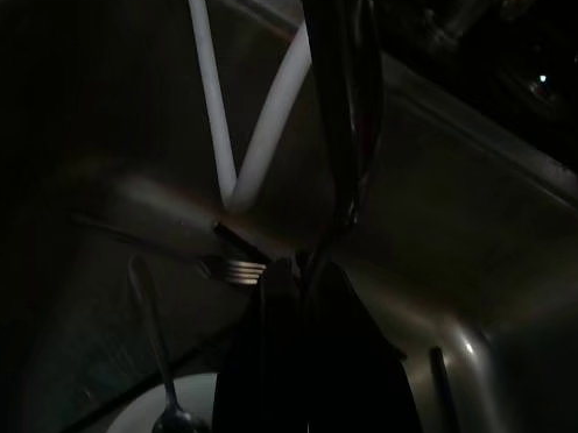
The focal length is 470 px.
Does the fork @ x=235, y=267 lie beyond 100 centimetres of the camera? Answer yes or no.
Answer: no
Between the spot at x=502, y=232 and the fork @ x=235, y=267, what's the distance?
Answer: 24.1 centimetres
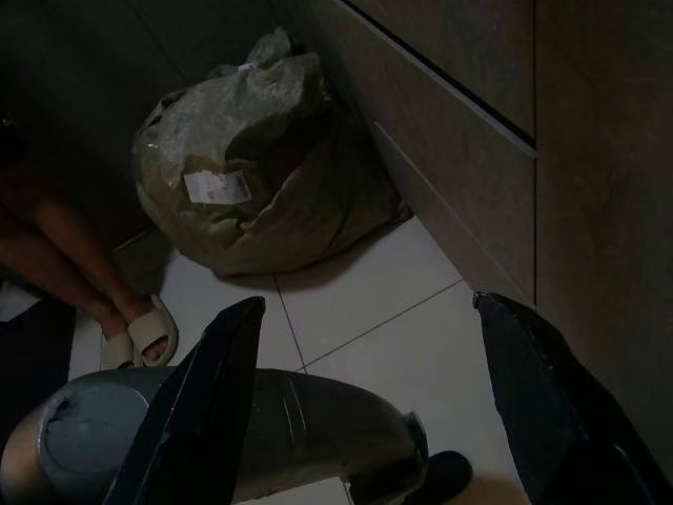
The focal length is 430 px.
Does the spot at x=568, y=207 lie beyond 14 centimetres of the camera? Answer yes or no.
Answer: yes
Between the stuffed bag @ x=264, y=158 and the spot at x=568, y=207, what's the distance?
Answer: 57.7 centimetres
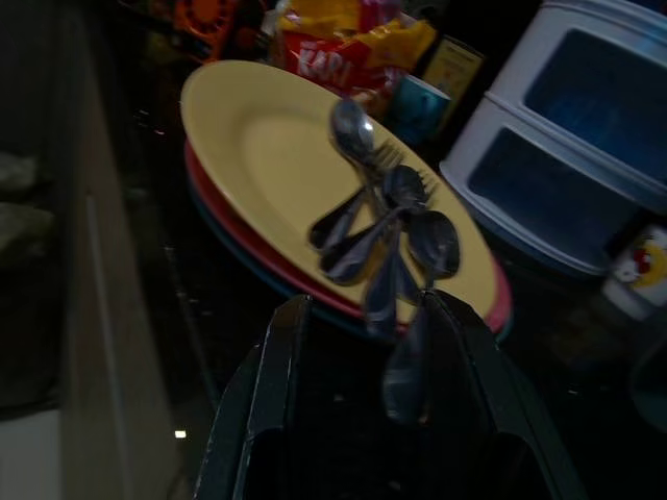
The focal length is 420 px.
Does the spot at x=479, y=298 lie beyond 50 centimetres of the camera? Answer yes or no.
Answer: no
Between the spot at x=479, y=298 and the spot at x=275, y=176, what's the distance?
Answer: 13.9 centimetres
